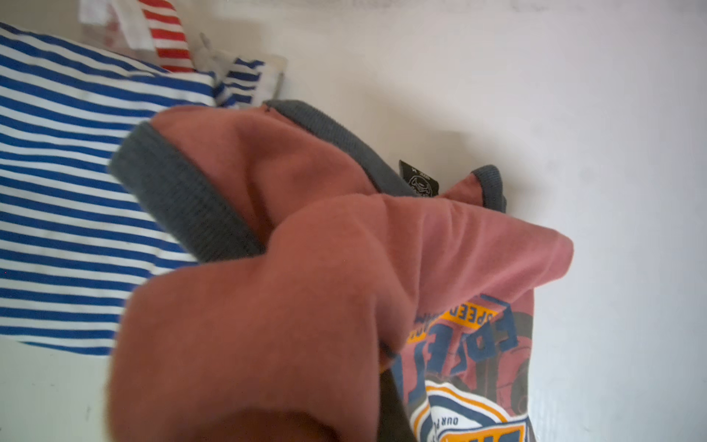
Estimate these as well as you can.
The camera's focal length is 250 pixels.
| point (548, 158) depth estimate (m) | 0.18 |
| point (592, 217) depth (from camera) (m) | 0.19 |
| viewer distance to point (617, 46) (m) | 0.18 |
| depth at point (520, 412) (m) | 0.15 |
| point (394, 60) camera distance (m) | 0.18 |
